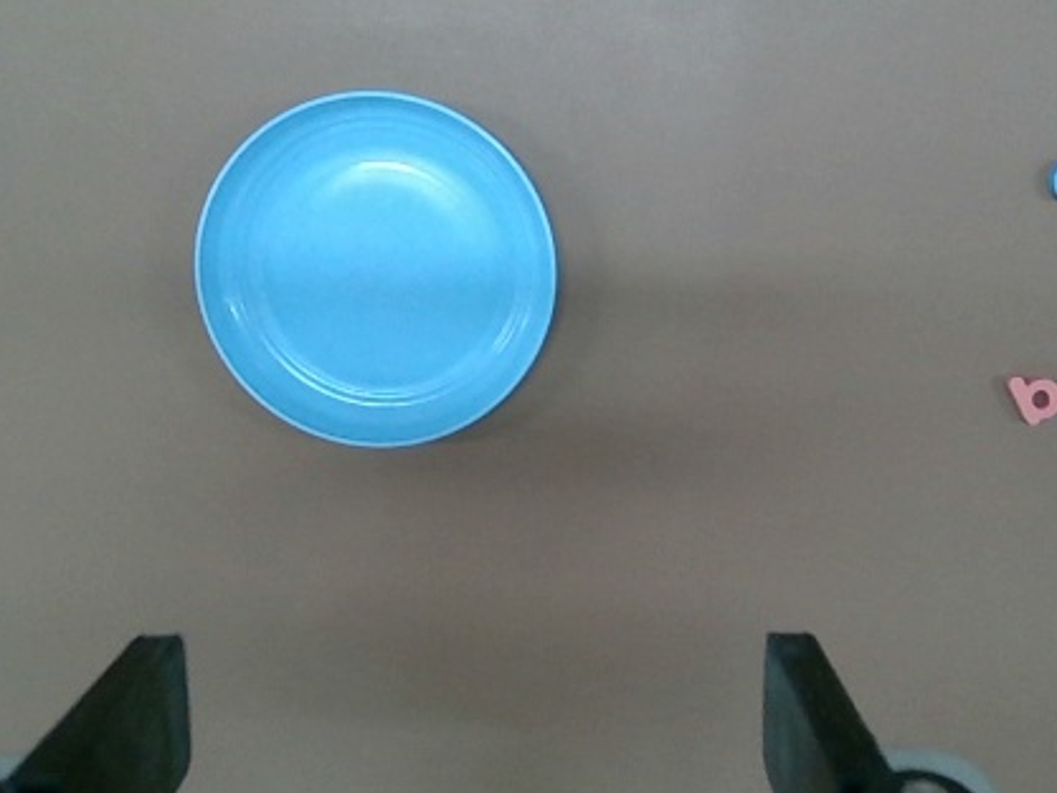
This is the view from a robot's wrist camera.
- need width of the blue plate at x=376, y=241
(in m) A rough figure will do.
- It measures about 0.20 m.
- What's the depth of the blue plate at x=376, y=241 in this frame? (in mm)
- It's 549 mm away.
